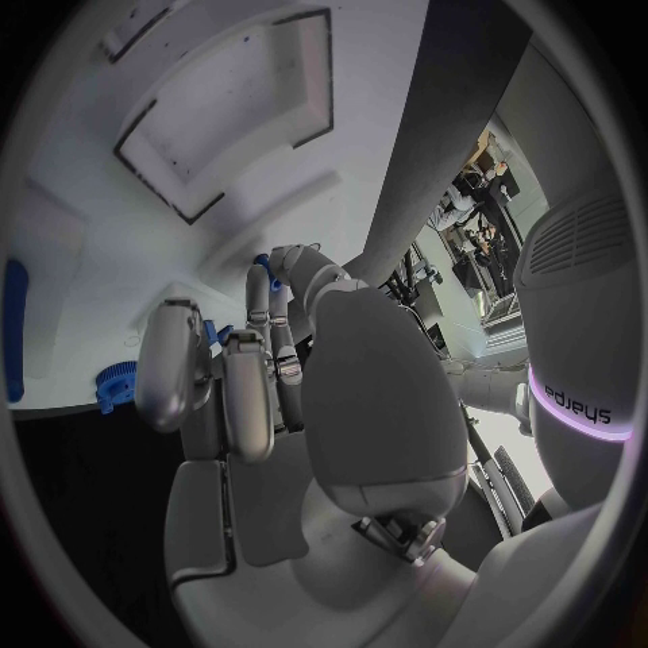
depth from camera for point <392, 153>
0.115 m.

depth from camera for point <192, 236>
0.083 m.

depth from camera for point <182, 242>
0.081 m.

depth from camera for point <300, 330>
0.481 m.

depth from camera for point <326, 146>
0.084 m.

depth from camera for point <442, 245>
2.863 m.

